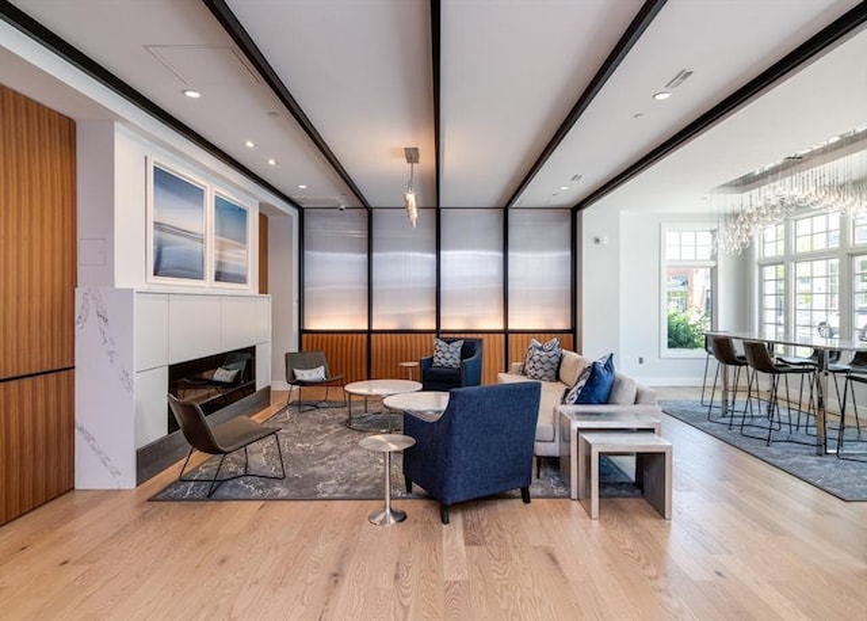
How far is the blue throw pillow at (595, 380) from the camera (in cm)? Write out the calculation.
Edge pixels: (612, 353), (590, 404)
Physical span ~ 43.0 cm
Span in the image = sqrt((612 - 590)**2 + (404 - 353)**2) = 56 px
Focal length ~ 470 px
Distance = focal length * physical span / span in the image = 470 * 43.0 / 56 = 360.9 cm
